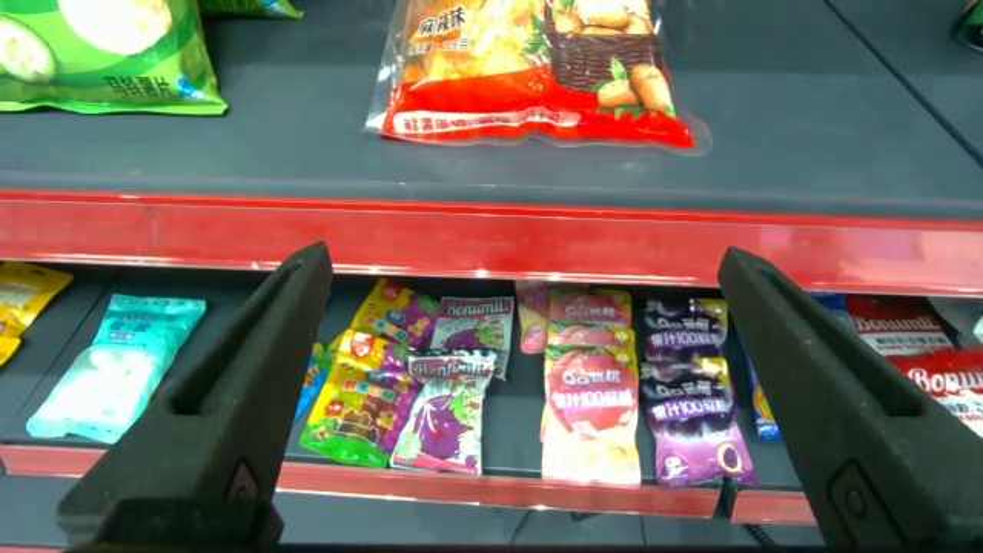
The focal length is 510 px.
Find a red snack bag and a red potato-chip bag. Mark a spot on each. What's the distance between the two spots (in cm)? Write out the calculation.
Red snack bag: at (943, 370), depth ≈ 62.3 cm
Red potato-chip bag: at (507, 69), depth ≈ 27.4 cm
Difference in the image plane ≈ 59.3 cm
Depth difference = 62.3 - 27.4 = 34.9 cm
Total distance = sqrt(difference in the image plane^2 + depth difference^2) = sqrt(59.3^2 + 34.9^2) = 68.8 cm
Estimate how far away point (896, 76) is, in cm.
34.5
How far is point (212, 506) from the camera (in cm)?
6.5
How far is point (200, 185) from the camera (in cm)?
27.0
